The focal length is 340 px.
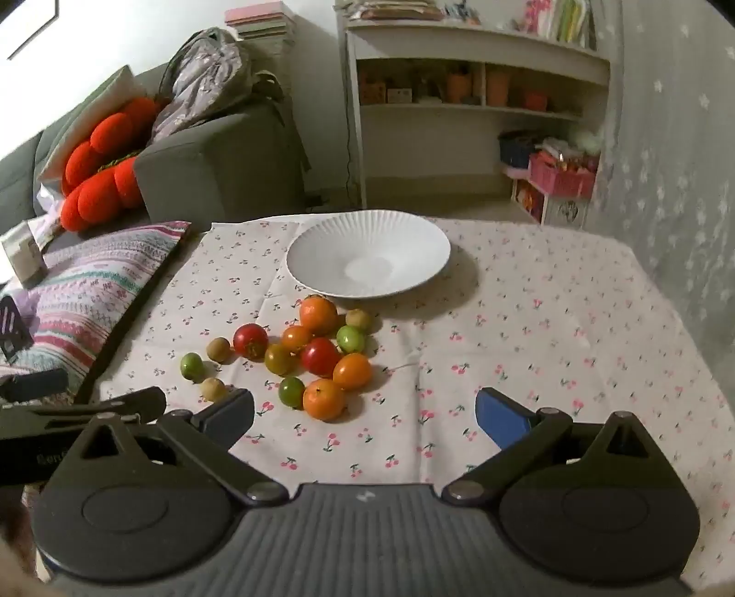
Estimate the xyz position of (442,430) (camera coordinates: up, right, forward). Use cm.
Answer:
(-10.0, 6.5, 27.3)

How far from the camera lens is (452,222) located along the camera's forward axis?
542mm

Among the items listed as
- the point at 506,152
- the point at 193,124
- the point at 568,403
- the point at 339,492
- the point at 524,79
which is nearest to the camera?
the point at 339,492

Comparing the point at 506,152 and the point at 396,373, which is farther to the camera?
the point at 506,152

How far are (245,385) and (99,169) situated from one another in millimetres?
708

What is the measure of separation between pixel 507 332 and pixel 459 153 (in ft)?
4.047

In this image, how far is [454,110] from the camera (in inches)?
47.19

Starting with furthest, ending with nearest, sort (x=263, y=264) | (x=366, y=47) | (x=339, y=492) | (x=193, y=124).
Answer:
(x=366, y=47)
(x=193, y=124)
(x=263, y=264)
(x=339, y=492)

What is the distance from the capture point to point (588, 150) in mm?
965

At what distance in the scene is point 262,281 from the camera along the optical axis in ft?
1.510

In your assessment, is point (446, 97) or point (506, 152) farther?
point (506, 152)

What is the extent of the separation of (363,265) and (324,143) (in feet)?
3.297

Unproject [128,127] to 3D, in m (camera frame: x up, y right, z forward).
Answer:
(0.464, -0.593, 0.607)

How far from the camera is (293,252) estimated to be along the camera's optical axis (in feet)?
1.423

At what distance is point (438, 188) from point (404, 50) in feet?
2.431

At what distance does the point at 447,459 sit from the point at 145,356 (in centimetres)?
36.6

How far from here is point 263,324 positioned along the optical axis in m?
0.392

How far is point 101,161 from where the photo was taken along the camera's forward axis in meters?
0.591

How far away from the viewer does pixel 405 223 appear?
0.476 metres

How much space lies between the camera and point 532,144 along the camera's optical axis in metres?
1.101

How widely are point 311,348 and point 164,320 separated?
0.798ft

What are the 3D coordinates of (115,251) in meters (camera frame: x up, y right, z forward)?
(0.102, -0.419, 0.453)
